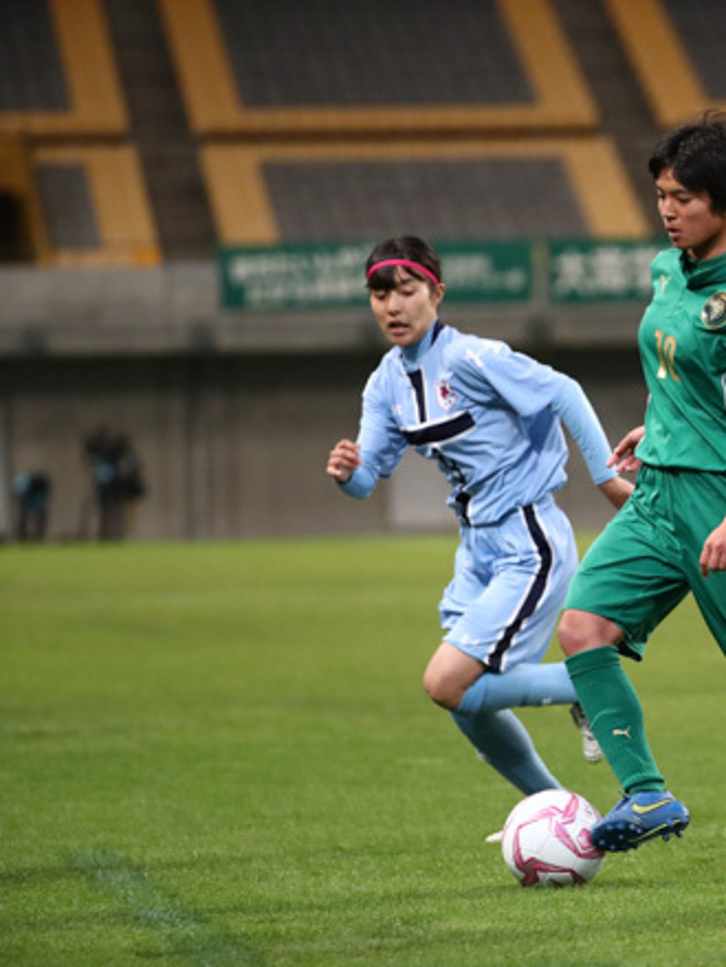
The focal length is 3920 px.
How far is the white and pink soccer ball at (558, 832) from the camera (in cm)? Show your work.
Edges: (502, 855), (603, 855)
Physical size ≈ 26.6 cm
Size in pixels = 603 - 502 = 101 px
Distance from the camera = focal length * physical size / size in pixels = 3920 * 26.6 / 101 = 1032.4 cm
